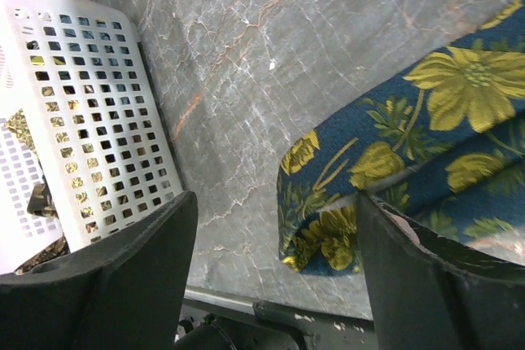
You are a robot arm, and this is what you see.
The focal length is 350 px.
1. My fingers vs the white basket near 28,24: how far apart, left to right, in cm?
left by 15.7 cm
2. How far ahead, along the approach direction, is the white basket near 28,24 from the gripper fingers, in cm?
about 12.6 cm
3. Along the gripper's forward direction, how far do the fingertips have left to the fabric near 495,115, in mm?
about 13 mm
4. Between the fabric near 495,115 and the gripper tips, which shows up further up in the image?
the fabric near 495,115
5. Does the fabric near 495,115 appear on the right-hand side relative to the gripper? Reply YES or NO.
YES
